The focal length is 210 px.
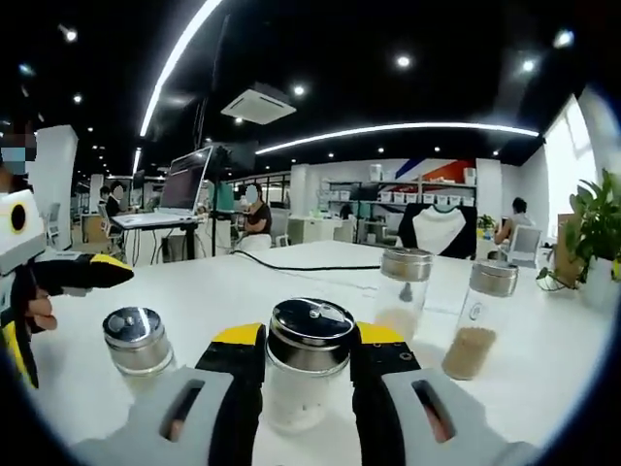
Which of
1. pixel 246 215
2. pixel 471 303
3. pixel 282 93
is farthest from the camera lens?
pixel 282 93

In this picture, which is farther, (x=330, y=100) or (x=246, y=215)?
(x=330, y=100)

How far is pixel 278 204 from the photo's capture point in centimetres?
567.4

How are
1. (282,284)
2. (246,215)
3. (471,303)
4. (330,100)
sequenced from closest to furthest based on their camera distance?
(471,303)
(282,284)
(246,215)
(330,100)

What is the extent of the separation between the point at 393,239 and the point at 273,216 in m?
2.397

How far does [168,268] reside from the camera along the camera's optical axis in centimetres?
42.8

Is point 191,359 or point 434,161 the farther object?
point 434,161

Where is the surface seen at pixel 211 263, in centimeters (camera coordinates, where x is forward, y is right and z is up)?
(51.8, -26.9, -8.5)

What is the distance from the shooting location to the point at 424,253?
180mm

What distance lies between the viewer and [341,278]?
1.573 ft

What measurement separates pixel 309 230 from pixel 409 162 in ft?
10.972

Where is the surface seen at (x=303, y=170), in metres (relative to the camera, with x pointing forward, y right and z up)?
(5.355, -0.142, 1.679)

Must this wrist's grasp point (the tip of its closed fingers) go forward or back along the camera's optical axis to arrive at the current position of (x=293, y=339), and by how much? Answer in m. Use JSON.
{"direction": "back", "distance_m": 0.041}

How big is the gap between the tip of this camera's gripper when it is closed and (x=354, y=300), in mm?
243

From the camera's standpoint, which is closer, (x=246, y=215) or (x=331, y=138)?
(x=246, y=215)

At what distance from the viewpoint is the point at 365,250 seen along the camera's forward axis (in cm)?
86.3

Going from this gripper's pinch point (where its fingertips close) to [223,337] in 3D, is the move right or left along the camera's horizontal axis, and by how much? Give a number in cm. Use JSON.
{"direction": "left", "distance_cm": 5.1}

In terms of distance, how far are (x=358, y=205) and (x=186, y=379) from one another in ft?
12.239

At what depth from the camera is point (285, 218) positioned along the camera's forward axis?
273.0cm

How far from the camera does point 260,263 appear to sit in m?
0.565

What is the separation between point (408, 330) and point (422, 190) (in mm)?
4937

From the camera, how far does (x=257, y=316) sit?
277mm

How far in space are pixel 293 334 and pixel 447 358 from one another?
0.625ft

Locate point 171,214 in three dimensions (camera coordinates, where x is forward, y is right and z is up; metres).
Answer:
(0.627, -0.502, 0.068)

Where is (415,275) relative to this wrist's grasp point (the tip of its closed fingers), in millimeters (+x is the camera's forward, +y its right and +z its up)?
(42, 89, 16)

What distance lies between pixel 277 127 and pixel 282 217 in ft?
8.712

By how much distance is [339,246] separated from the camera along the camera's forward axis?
96.1cm
